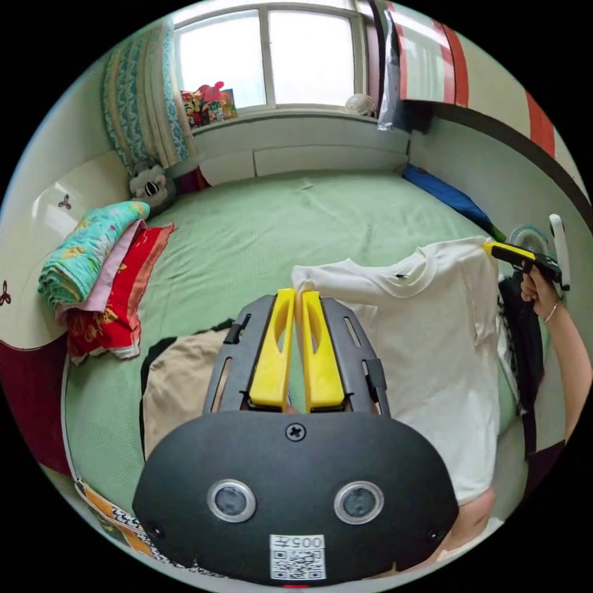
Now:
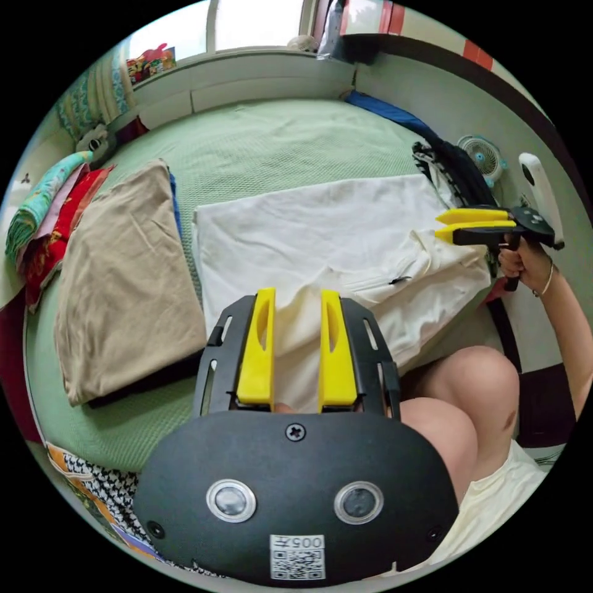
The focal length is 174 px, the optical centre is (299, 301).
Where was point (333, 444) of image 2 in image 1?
on the gripper
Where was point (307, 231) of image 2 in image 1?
hidden
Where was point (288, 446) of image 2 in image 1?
on the gripper
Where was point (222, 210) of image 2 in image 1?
hidden
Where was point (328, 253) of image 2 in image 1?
hidden
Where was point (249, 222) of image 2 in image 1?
hidden
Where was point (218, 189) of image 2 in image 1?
hidden
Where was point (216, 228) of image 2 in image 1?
hidden
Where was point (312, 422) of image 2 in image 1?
on the gripper
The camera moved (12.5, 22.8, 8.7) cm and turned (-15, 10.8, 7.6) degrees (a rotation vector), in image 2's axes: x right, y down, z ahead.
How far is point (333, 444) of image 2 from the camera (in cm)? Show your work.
In image 1: it moves with the camera, so can't triangulate
Estimated depth ≈ 4.3 cm
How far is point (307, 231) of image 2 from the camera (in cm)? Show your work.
In image 1: hidden, so can't triangulate
Estimated depth ≈ 22.7 cm
